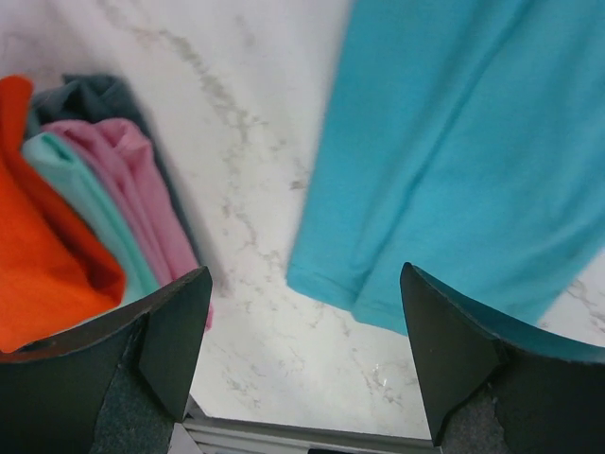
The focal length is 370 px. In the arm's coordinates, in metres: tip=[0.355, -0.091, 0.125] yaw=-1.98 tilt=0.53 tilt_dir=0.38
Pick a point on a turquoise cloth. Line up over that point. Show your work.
Turquoise cloth: pixel (460, 163)
Going straight down, the gripper lands at: (372, 178)
Offset right in the picture ≈ 0.052 m
Offset up in the picture ≈ 0.017 m
Picture right, in the arm's axes = (cos(yaw), sin(yaw)) = (cos(-1.98), sin(-1.98)) = (-0.398, -0.917)
Picture up, in the arm's axes = (-sin(yaw), cos(yaw)) = (0.917, -0.398)
Move = offset right × picture right + offset up × picture up = 0.052 × (-0.398, -0.917) + 0.017 × (0.917, -0.398) = (-0.005, -0.054) m
Target = tip + move = (0.355, -0.091) + (-0.005, -0.054) = (0.350, -0.145) m
Length of the move = √((-0.005)² + (-0.054)²) = 0.054 m
Lined up to begin with (within 0.02 m)? 0.054 ≥ 0.02, so no
